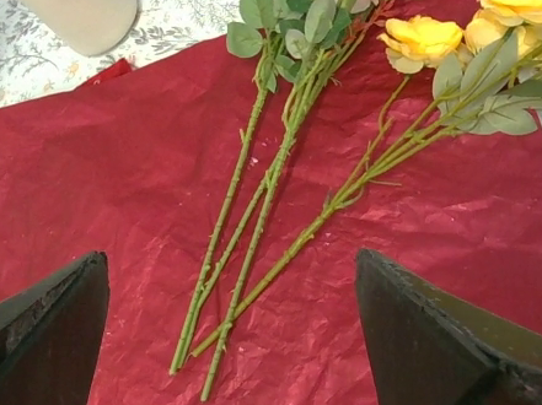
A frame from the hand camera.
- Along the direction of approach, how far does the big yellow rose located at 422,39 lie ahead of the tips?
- 10.8 inches
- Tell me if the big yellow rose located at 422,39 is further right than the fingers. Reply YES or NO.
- YES
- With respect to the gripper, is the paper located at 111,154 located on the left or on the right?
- left
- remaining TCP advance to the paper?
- 11.9 inches
